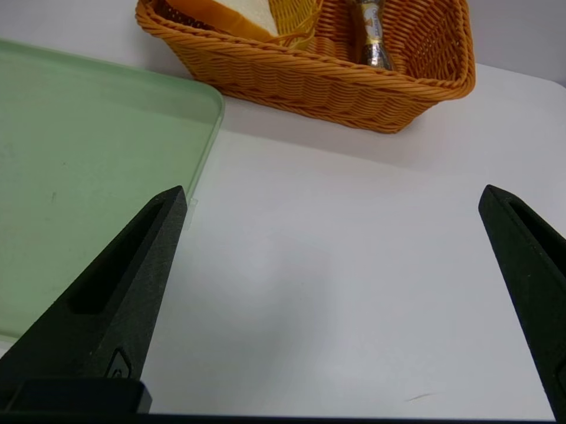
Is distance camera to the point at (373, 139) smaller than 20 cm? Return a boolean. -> false
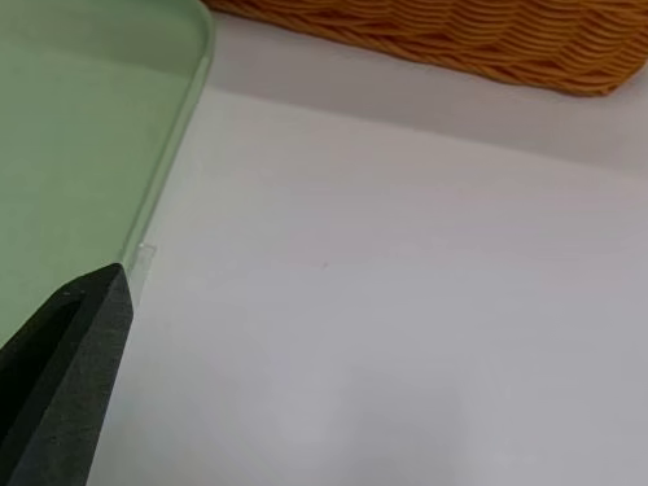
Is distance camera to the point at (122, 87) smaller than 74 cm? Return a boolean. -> true
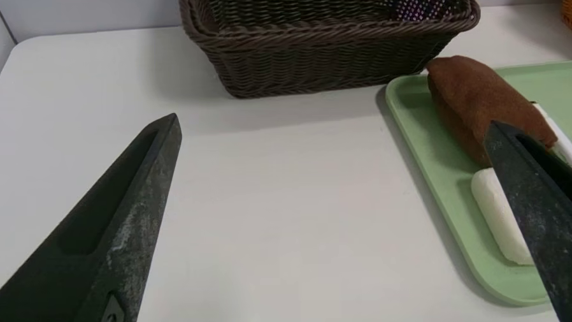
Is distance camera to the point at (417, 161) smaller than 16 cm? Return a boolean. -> false
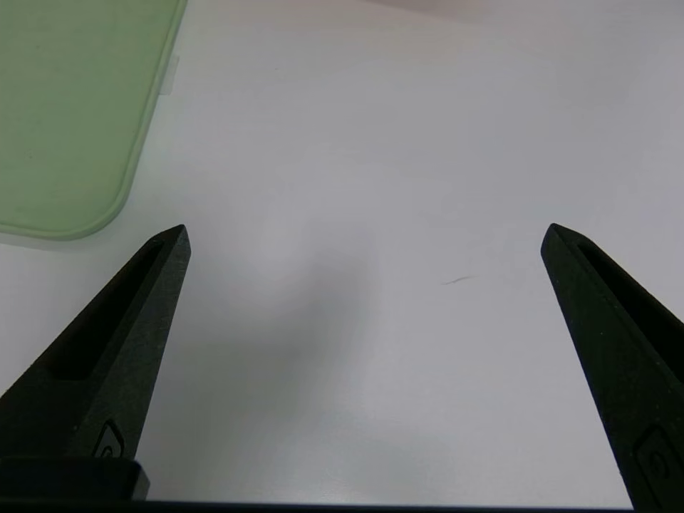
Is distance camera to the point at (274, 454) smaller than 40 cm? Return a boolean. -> true
